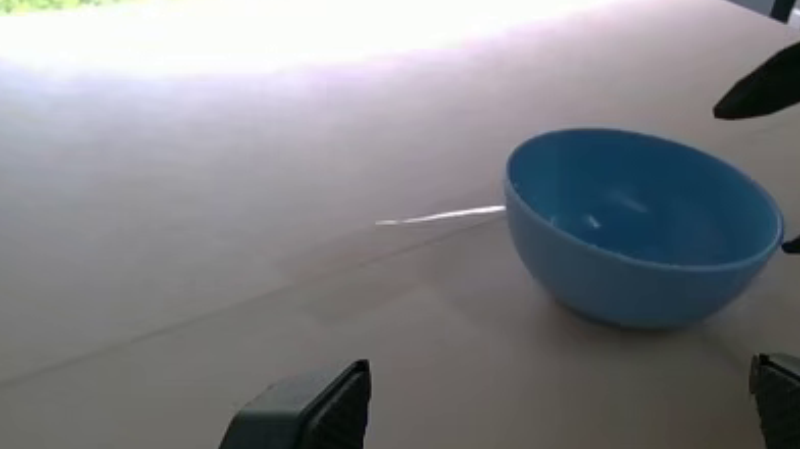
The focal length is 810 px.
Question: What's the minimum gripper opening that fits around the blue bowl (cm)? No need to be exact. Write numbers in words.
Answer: Eleven centimetres

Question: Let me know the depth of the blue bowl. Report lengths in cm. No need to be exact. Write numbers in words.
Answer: Forty-one centimetres

